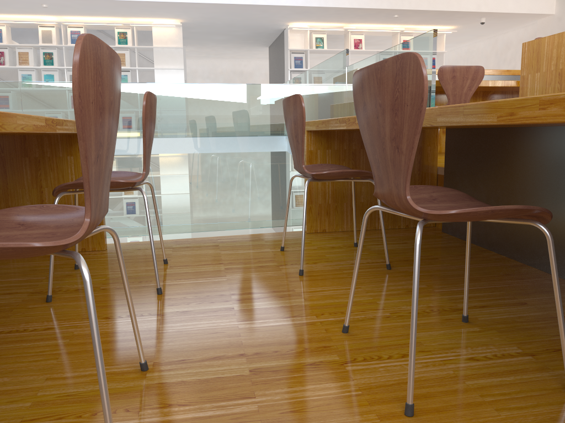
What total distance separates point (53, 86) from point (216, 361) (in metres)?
1.73

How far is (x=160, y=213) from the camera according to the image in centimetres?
252

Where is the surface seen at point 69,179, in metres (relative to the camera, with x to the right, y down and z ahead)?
(-0.99, -0.15, 2.27)

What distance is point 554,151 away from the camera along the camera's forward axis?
1818 millimetres

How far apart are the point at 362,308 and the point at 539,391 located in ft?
1.91

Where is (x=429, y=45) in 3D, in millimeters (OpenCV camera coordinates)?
(843, -954, 2805)

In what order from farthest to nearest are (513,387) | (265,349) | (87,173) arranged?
1. (265,349)
2. (513,387)
3. (87,173)

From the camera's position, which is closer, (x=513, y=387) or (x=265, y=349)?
(x=513, y=387)

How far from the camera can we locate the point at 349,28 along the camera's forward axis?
27.0 feet

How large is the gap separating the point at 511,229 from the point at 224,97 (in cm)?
150

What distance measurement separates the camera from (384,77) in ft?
3.24

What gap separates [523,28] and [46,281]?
9178mm

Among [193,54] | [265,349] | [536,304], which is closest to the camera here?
[265,349]

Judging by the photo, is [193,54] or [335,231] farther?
[193,54]

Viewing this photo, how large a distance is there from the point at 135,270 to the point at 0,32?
283 inches

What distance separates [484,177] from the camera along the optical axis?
89.1 inches

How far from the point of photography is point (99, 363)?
29.4 inches

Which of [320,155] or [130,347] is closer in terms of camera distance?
[130,347]

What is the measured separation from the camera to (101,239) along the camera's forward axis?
7.67 feet

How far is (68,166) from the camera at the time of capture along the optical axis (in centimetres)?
226

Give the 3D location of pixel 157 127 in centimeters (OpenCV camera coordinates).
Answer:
(-63, -42, 245)

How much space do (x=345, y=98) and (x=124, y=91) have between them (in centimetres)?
115

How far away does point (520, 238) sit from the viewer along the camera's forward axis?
6.65 feet
